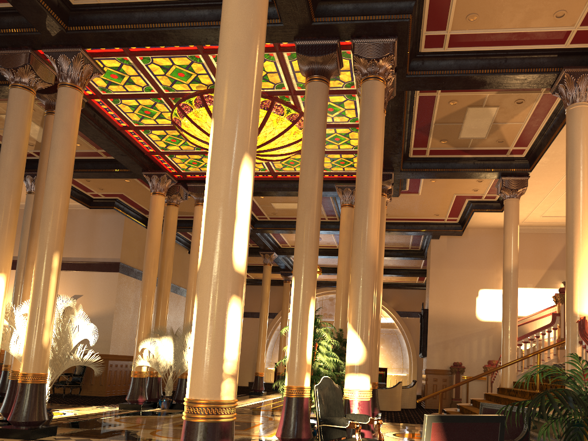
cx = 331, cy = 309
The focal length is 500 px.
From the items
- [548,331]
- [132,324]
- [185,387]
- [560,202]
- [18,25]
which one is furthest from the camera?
[132,324]

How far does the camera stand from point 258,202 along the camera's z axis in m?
15.5

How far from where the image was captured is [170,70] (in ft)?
28.4

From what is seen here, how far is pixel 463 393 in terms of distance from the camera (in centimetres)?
1689

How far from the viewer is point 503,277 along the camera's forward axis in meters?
11.8

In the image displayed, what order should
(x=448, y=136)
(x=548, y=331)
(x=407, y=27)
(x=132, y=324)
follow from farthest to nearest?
(x=132, y=324) → (x=548, y=331) → (x=448, y=136) → (x=407, y=27)

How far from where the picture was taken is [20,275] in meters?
12.7

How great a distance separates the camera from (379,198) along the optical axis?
7908mm

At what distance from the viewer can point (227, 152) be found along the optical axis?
359 centimetres

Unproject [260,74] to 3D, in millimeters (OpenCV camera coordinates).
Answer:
(-581, -1787, 3803)

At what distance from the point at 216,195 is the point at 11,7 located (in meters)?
6.47

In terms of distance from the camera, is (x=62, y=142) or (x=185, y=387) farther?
(x=185, y=387)

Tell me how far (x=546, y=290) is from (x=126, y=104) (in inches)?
539

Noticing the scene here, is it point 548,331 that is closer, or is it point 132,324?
point 548,331

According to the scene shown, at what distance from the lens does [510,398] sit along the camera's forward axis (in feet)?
30.0

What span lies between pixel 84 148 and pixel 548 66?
10301 millimetres

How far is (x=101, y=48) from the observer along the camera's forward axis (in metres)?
8.13

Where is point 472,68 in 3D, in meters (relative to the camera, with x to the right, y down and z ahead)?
(2.15, -3.82, 7.90)

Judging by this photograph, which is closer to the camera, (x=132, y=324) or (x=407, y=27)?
(x=407, y=27)

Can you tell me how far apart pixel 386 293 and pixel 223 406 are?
1016 inches

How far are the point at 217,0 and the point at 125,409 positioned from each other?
8870 millimetres

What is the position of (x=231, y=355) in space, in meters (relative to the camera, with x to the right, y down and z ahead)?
(-0.70, 0.32, 3.49)

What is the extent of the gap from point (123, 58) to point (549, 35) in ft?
22.3
